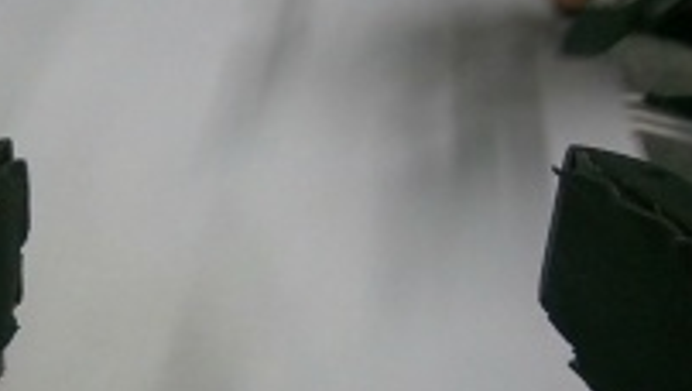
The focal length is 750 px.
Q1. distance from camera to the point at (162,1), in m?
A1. 0.320 metres

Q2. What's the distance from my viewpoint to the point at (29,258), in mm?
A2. 225 millimetres

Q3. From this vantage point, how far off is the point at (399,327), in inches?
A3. 9.7 inches

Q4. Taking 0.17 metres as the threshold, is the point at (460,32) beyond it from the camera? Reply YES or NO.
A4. YES

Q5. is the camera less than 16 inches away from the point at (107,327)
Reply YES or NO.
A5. YES

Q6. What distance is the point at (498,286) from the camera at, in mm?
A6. 267 millimetres

